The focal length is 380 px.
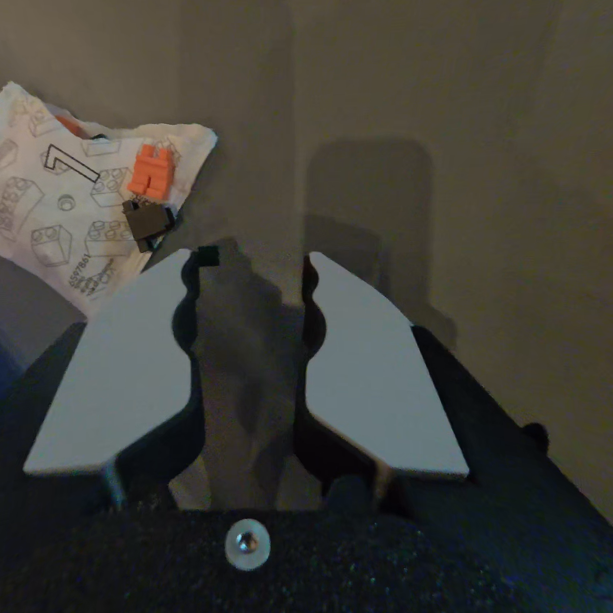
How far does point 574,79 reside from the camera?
14.9 cm

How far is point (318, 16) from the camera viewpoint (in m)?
0.15

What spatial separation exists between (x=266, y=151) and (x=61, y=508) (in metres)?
0.14

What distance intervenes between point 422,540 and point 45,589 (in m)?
0.05

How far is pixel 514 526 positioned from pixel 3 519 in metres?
0.07

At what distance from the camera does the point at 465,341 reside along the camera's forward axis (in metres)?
0.16

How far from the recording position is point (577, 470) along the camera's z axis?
0.519 ft

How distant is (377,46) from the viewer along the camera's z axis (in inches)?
5.97

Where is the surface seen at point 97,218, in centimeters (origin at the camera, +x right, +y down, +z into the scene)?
(-9.1, -3.9, 15.2)

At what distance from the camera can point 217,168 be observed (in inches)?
6.25

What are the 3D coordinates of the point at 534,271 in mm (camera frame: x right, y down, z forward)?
(82, -14, 154)

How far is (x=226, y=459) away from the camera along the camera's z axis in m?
0.17

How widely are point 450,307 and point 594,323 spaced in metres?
0.05

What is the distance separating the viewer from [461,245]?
0.15 meters

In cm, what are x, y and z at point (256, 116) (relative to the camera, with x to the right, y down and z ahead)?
(-2.2, -8.2, 15.6)

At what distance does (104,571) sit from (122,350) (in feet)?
0.14

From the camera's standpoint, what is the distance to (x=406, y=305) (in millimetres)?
158
